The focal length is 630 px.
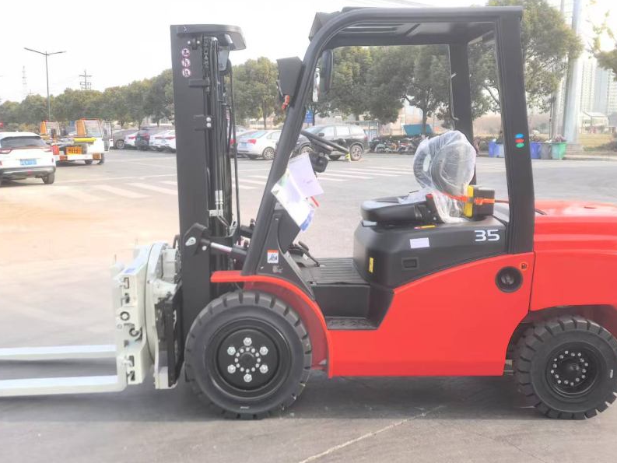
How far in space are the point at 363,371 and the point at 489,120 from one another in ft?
46.3

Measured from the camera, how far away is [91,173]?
23149 mm

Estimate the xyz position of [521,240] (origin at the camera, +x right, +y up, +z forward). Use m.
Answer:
(1.22, -0.05, 3.67)

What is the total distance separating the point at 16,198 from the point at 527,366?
14919 mm

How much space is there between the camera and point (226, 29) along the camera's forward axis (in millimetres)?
3759

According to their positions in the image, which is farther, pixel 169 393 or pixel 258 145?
pixel 258 145

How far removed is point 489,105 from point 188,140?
13.9 m

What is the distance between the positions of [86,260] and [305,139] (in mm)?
5796

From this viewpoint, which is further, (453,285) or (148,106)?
(148,106)

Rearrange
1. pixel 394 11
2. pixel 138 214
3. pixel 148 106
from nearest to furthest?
1. pixel 394 11
2. pixel 138 214
3. pixel 148 106

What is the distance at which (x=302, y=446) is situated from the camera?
3.49 meters

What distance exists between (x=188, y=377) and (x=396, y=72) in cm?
3515

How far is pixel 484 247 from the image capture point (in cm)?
371

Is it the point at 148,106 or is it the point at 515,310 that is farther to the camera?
the point at 148,106

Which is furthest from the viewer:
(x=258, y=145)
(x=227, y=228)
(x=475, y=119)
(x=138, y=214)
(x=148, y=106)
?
(x=148, y=106)

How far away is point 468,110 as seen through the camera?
15.3ft

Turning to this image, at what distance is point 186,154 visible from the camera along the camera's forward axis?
3.82 metres

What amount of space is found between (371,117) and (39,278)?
1486 inches

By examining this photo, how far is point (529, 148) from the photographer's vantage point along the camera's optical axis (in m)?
3.60

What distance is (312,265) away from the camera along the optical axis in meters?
4.49

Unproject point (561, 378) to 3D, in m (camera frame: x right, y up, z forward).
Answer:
(1.51, -0.88, 3.84)

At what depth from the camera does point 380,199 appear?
4399 millimetres

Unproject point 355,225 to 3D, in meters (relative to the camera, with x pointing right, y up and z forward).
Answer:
(0.83, 0.11, 11.06)
